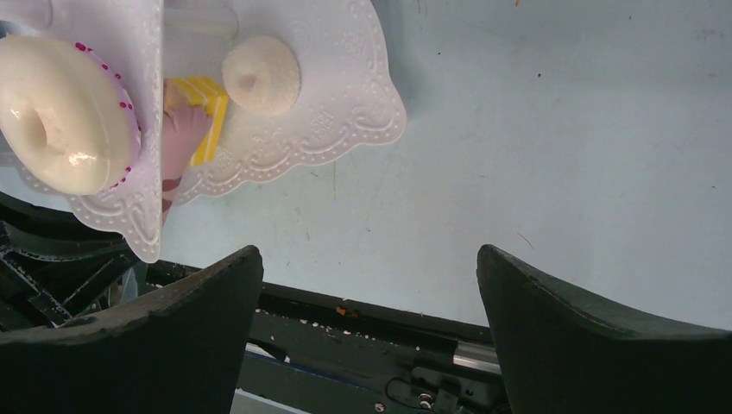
Tell me the distance between the camera and point (218, 41). Give it in inches.
~11.5 inches
How far from point (18, 142) is point (470, 150) in inches?
~9.7 inches
Next, the distance between point (369, 179) and point (572, 199). Give it in inches.
~5.6 inches
